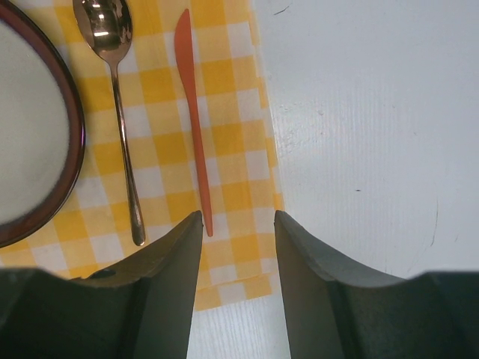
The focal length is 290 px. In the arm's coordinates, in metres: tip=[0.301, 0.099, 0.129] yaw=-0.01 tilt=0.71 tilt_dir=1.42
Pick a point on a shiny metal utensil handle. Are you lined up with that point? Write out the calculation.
Shiny metal utensil handle: at (133, 202)
Where the gripper would land if lowered vertically: (224, 180)
Gap right in the picture ≈ -0.079 m
Gap up in the picture ≈ -0.017 m
Picture right, in the arm's axes = (cos(yaw), sin(yaw)) = (cos(-0.01), sin(-0.01)) = (1.000, -0.010)
Picture up, in the arm's axes = (-sin(yaw), cos(yaw)) = (0.010, 1.000)
Move = gap right × picture right + gap up × picture up = -0.079 × (1.000, -0.010) + (-0.017) × (0.010, 1.000) = (-0.079, -0.016) m
New position = tip + move = (0.301, 0.099) + (-0.079, -0.016) = (0.222, 0.083) m
Distance to move = √((-0.079)² + (-0.016)²) = 0.081 m
Lined up (within 0.02 m)? 0.081 ≥ 0.02, so no
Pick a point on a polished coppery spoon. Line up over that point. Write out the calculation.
Polished coppery spoon: at (105, 25)
Where the gripper would land if lowered vertically: (224, 180)
Gap right in the picture ≈ -0.084 m
Gap up in the picture ≈ 0.116 m
Picture right, in the arm's axes = (cos(yaw), sin(yaw)) = (cos(-0.01), sin(-0.01)) = (1.000, -0.010)
Picture up, in the arm's axes = (-sin(yaw), cos(yaw)) = (0.010, 1.000)
Move = gap right × picture right + gap up × picture up = -0.084 × (1.000, -0.010) + 0.116 × (0.010, 1.000) = (-0.083, 0.117) m
New position = tip + move = (0.301, 0.099) + (-0.083, 0.117) = (0.218, 0.216) m
Distance to move = √((-0.083)² + 0.117²) = 0.143 m
Lined up before moving (within 0.02 m)? 0.143 ≥ 0.02, so no
